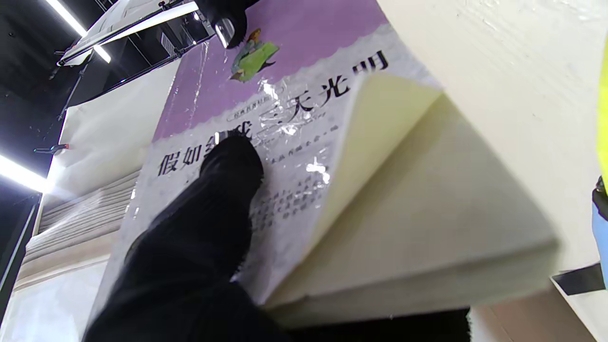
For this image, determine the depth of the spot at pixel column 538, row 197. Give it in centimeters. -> 32.3 centimeters
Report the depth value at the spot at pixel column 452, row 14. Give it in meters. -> 0.350 meters
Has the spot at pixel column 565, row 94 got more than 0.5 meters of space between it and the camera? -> No
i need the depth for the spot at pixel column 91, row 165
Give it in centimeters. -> 69.0 centimeters
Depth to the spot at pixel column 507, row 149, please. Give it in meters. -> 0.347 meters
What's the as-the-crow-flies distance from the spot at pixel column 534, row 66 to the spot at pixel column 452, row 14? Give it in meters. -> 0.140 meters
